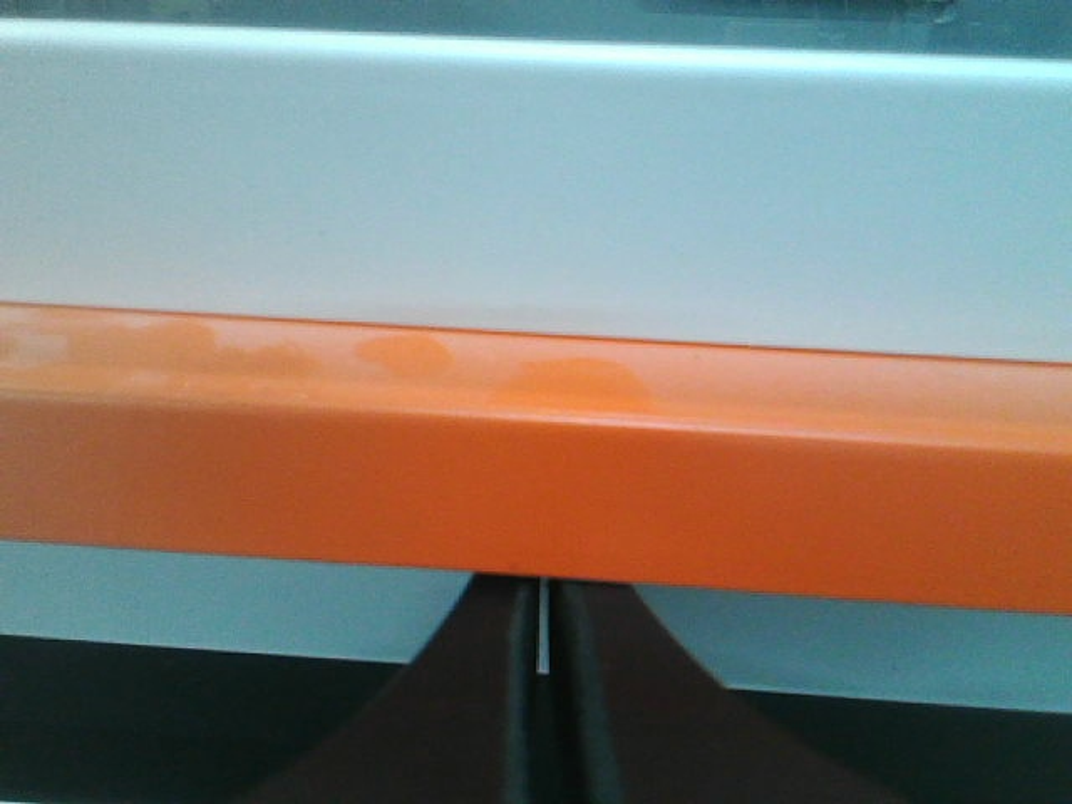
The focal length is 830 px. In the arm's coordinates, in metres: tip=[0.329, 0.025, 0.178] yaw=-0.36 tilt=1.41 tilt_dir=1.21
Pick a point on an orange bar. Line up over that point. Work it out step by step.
Orange bar: at (536, 488)
Where the gripper would land: (539, 583)
Error right in the image ≈ -0.002 m
Error up in the image ≈ -0.012 m (as if seen from straight overhead; perspective puts the point's pixel above the landing spot)
Image right, in the arm's axes = (cos(yaw), sin(yaw)) = (cos(-0.36), sin(-0.36)) = (0.936, -0.352)
Image up, in the arm's axes = (-sin(yaw), cos(yaw)) = (0.352, 0.936)
Move = error right * image right + error up * image up = -0.002 * (0.936, -0.352) + (-0.012) * (0.352, 0.936) = (-0.006, -0.011) m
Goal = tip + move = (0.329, 0.025) + (-0.006, -0.011) = (0.323, 0.014) m
Length of the move = sqrt((-0.006)^2 + (-0.011)^2) = 0.013 m
Already lined up (within 0.02 m)? 0.013 < 0.02, so yes
